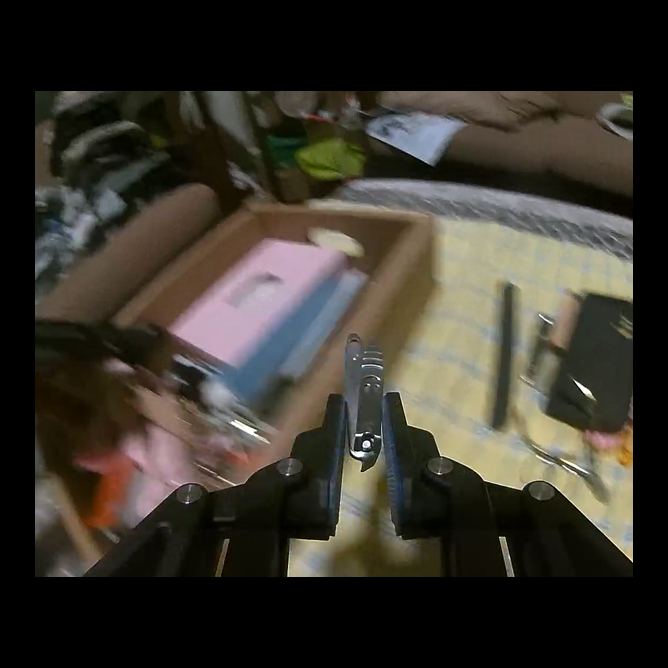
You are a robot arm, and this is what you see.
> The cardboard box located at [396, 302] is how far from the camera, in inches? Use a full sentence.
The estimated depth of the cardboard box located at [396, 302] from the camera is 9.1 inches.
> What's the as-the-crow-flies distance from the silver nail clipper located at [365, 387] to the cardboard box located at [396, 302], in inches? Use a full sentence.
The Euclidean distance from the silver nail clipper located at [365, 387] to the cardboard box located at [396, 302] measures 4.5 inches.
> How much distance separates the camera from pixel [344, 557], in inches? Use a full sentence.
From the viewpoint of this photo, pixel [344, 557] is 7.1 inches away.
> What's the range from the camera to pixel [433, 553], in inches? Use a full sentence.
Pixel [433, 553] is at a depth of 6.7 inches.
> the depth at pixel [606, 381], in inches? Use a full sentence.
The estimated depth of pixel [606, 381] from the camera is 7.7 inches.
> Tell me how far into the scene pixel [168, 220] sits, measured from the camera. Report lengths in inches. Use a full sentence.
Pixel [168, 220] has a depth from the camera of 30.5 inches.
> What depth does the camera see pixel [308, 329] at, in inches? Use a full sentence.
Seen from the camera, pixel [308, 329] lies at a depth of 10.6 inches.
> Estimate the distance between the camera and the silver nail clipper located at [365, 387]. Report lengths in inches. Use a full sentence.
From where the picture was taken, the silver nail clipper located at [365, 387] is about 5.2 inches away.
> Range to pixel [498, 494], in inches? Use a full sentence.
The camera is separated from pixel [498, 494] by 2.7 inches.
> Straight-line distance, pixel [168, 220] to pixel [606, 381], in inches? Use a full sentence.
The segment joining pixel [168, 220] and pixel [606, 381] has a length of 37.1 inches.
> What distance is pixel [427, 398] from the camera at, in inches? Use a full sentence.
The depth of pixel [427, 398] is 9.8 inches.
